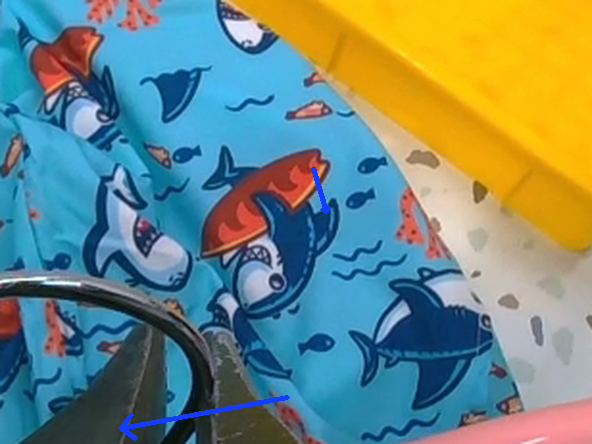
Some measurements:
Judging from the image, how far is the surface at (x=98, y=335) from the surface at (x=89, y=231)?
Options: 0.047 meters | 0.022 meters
0.047 meters
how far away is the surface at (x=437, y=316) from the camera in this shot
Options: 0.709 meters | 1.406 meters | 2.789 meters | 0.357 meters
0.357 meters
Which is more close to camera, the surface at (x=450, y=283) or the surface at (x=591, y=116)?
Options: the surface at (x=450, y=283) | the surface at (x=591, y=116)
the surface at (x=450, y=283)
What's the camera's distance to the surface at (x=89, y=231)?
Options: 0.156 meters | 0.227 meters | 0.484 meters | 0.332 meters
0.332 meters
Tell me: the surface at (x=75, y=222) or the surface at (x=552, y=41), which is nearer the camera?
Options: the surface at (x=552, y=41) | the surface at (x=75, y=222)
the surface at (x=75, y=222)
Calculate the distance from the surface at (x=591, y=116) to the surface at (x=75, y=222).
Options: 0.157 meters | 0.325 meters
0.325 meters
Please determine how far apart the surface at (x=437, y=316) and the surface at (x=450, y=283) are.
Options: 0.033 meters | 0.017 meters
0.017 meters
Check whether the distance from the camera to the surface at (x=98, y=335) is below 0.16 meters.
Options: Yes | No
No
